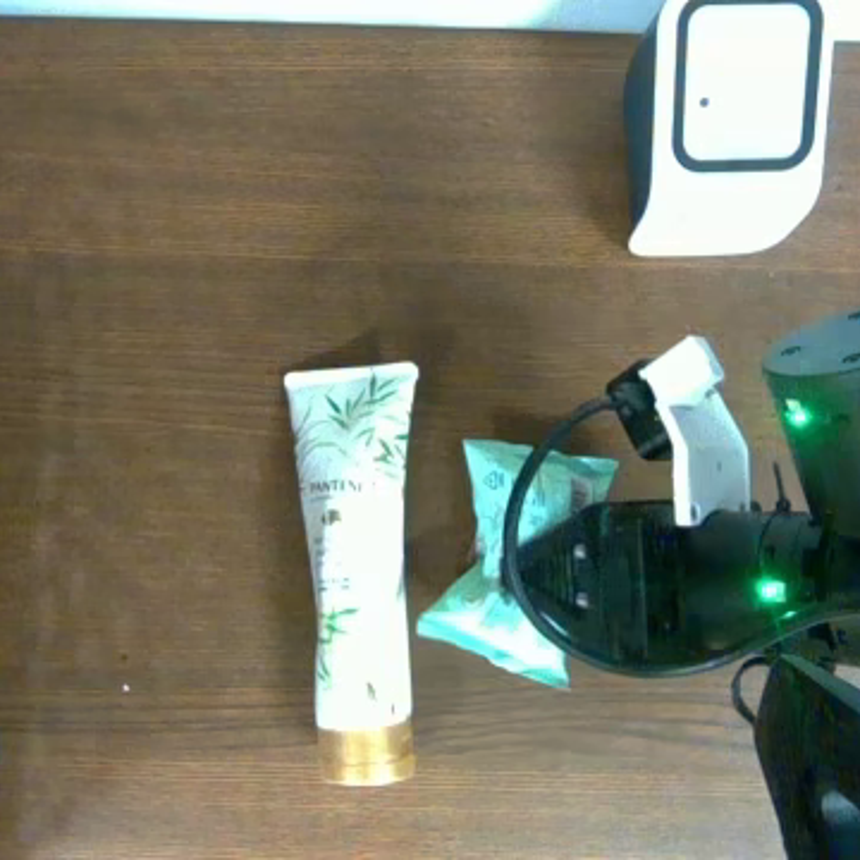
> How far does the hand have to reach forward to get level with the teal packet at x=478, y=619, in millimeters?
approximately 233 millimeters
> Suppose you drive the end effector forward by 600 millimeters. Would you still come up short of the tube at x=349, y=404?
no
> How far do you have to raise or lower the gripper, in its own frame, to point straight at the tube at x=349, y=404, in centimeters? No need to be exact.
down 10 centimeters
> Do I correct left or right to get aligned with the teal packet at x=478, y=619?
right
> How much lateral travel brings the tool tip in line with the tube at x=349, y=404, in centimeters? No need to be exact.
left 2 centimeters
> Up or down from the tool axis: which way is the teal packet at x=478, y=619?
down
